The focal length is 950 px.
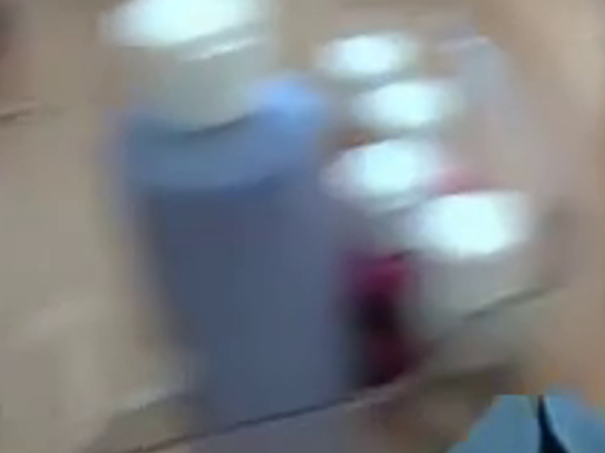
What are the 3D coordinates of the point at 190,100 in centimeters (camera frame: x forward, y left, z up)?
(21.1, 2.3, 2.7)

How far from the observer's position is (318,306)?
0.244 meters

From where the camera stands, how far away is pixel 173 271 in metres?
0.232

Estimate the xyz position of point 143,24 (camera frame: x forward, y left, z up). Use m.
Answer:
(0.207, 0.031, 0.041)

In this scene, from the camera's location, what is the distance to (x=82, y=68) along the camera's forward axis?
543 mm

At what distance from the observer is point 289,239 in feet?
0.744

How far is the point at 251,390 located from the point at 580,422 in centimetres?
16.6

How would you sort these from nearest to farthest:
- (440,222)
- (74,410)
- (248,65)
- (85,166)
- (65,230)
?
(248,65) < (440,222) < (74,410) < (65,230) < (85,166)

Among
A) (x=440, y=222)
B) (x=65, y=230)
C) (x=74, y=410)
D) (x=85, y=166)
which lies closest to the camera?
(x=440, y=222)

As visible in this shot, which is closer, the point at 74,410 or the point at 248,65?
the point at 248,65

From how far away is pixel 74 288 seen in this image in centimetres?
40.2

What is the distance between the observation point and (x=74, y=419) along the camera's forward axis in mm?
347

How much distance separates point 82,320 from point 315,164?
19.0 centimetres

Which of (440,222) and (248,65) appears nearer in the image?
(248,65)

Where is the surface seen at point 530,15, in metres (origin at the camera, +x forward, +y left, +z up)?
(0.542, -0.133, 0.122)

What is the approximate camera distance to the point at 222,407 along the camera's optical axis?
0.258 metres

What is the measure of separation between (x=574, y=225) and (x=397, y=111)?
0.468ft

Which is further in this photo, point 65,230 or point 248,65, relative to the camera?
point 65,230

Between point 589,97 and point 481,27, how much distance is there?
9.2 centimetres

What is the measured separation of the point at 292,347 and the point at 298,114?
0.197 ft

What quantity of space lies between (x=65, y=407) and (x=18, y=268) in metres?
0.085

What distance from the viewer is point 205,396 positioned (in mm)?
259

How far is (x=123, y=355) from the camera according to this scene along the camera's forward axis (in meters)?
0.369
